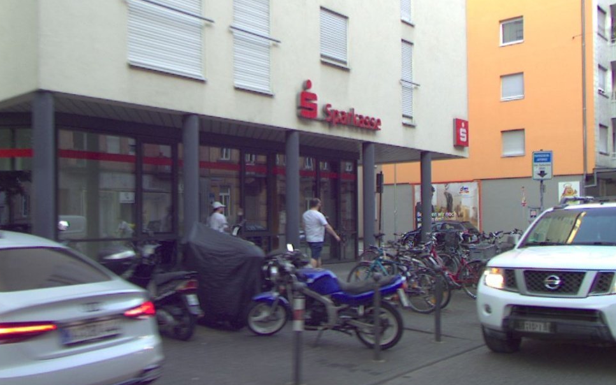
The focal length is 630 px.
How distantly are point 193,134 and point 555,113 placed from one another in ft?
83.7

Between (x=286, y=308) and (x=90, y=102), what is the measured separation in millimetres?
5251

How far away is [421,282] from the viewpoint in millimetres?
10369

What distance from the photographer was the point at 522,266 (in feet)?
23.7

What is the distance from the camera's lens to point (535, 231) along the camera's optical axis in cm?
855

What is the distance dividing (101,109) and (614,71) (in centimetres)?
2994

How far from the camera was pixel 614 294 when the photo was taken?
6.64 meters

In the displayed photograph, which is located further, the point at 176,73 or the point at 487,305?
the point at 176,73

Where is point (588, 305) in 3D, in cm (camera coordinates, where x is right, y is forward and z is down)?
(272, 676, 108)

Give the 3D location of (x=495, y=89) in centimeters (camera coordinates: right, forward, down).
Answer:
(944, 3467, -507)

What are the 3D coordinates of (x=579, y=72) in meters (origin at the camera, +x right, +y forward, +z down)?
(12.51, 32.35, -5.38)

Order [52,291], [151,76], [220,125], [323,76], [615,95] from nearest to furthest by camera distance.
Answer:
[52,291]
[151,76]
[220,125]
[323,76]
[615,95]

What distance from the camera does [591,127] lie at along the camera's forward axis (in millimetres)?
31986

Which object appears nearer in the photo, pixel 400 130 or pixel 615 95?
pixel 400 130

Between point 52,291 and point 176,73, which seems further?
point 176,73

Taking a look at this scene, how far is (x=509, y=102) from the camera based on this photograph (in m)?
34.2

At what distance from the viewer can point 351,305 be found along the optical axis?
7.78 meters

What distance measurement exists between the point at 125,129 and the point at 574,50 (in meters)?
26.2

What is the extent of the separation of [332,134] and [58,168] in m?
7.01

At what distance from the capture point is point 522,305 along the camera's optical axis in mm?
7215

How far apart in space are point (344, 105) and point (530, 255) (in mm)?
8927

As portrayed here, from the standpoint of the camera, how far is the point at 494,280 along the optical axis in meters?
7.59

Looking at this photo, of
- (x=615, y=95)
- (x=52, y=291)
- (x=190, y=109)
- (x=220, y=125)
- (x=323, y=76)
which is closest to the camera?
(x=52, y=291)
